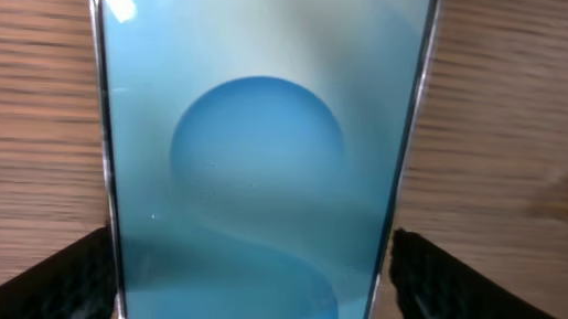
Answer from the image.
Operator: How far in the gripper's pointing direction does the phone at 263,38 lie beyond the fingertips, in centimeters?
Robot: 0.8
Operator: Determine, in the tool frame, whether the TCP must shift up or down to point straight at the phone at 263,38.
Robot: up
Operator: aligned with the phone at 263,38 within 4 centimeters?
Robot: no
